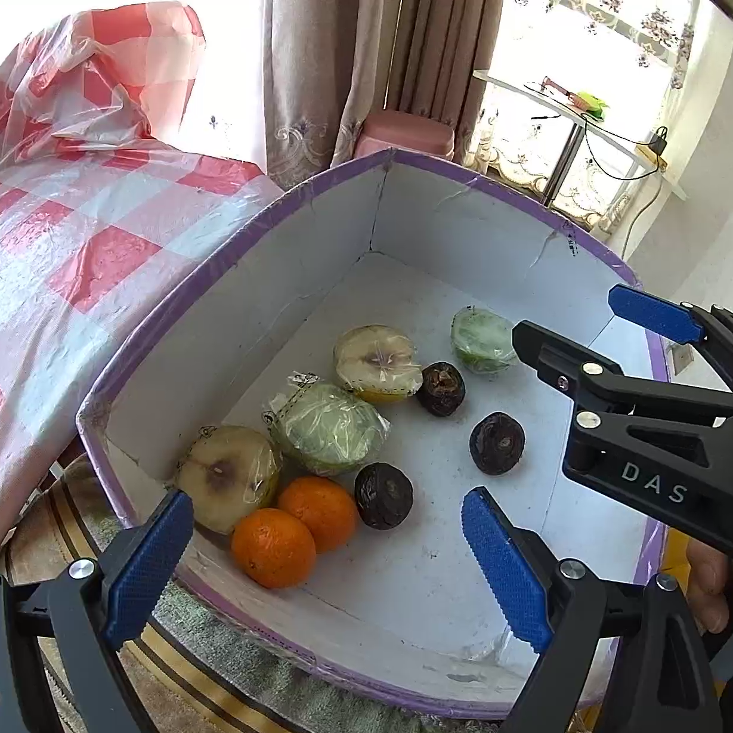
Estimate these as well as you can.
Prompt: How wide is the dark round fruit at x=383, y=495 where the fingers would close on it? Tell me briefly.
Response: The real width of the dark round fruit at x=383, y=495 is roughly 3.5 centimeters.

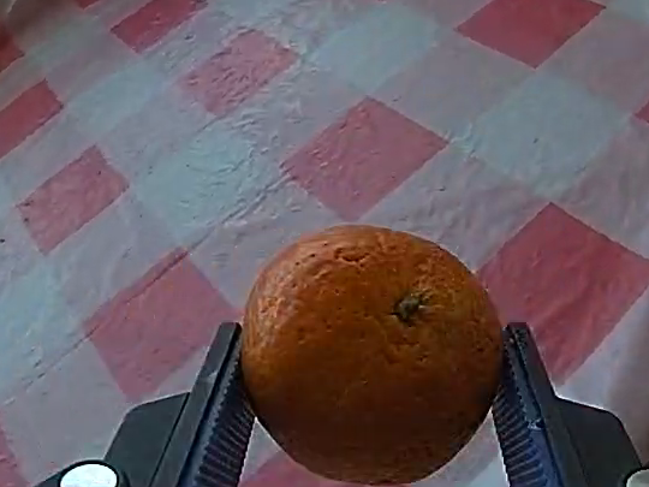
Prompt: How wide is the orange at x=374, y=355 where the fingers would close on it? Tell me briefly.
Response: The real width of the orange at x=374, y=355 is roughly 3.8 centimeters.

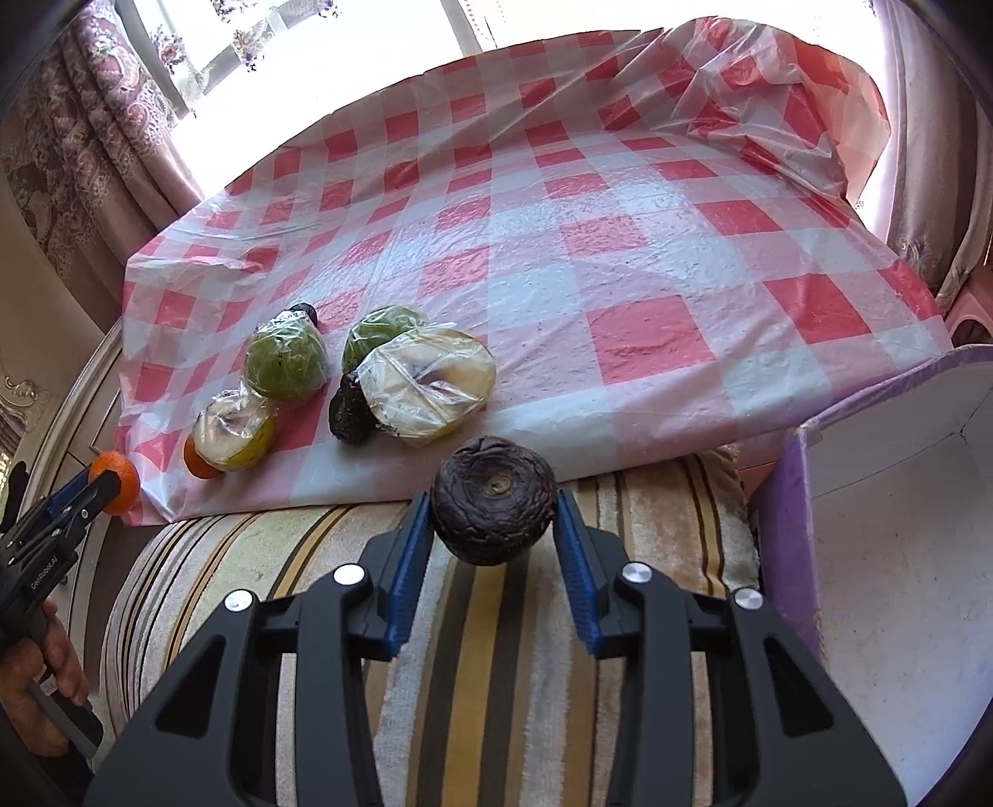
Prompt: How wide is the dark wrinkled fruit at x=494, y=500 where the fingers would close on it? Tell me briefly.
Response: The real width of the dark wrinkled fruit at x=494, y=500 is roughly 4.1 centimeters.

